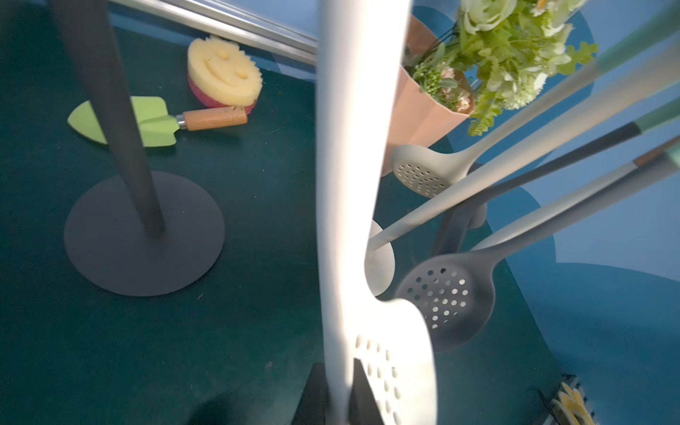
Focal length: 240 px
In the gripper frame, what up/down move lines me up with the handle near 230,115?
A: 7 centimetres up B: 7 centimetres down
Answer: A: 7 centimetres up
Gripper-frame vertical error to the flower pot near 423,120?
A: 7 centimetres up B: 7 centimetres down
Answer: A: 7 centimetres up
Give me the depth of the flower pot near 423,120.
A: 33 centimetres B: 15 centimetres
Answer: A: 33 centimetres
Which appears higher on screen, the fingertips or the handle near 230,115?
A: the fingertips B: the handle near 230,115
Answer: B: the handle near 230,115
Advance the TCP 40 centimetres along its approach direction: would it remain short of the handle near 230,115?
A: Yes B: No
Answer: B: No
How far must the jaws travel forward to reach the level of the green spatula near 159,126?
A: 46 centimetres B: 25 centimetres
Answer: B: 25 centimetres
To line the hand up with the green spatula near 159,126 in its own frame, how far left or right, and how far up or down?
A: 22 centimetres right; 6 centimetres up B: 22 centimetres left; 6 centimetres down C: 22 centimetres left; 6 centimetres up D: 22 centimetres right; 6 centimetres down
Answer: C: 22 centimetres left; 6 centimetres up
